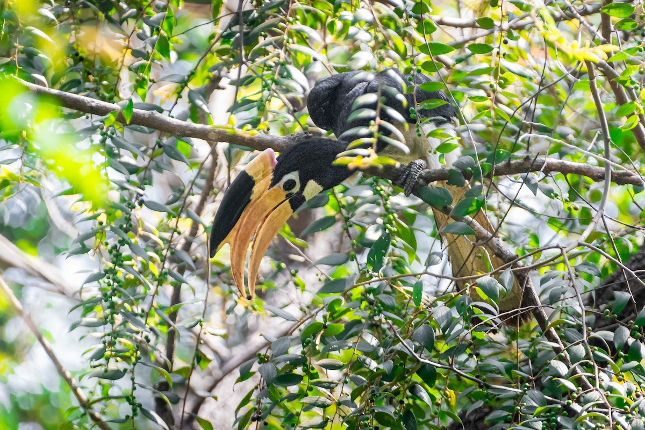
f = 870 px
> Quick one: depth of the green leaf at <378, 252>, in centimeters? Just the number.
154.5
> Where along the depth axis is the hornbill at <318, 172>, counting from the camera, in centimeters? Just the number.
193.1
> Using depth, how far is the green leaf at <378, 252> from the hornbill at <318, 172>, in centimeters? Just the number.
43.1
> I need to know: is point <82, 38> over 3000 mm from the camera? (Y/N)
N
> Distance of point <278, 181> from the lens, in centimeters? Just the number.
188.7
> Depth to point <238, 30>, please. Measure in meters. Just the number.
1.891
